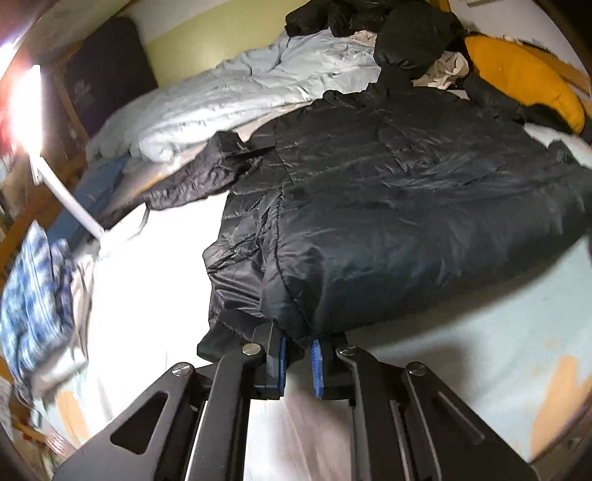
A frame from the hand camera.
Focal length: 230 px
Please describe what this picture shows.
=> A two-jawed gripper is positioned before a puffy garment spread over a light-coloured surface, with other fabrics and a bright lamp nearby.
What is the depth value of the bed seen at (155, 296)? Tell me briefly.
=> 225 mm.
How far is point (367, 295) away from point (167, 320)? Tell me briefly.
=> Straight line: 196 mm.
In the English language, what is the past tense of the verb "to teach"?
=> The past tense of "to teach" is "taught".
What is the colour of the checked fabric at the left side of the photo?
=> The checked fabric is blue and white.
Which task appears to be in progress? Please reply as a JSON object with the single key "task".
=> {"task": "handling a puffy jacket laid out on a bed, possibly to fold it"}
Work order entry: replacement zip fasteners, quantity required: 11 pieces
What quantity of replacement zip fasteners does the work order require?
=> The work order requires 11 pieces.
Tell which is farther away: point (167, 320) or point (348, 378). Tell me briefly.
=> Point (167, 320), it's more distant.
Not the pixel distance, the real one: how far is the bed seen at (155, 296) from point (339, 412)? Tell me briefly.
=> About 224 mm apart.
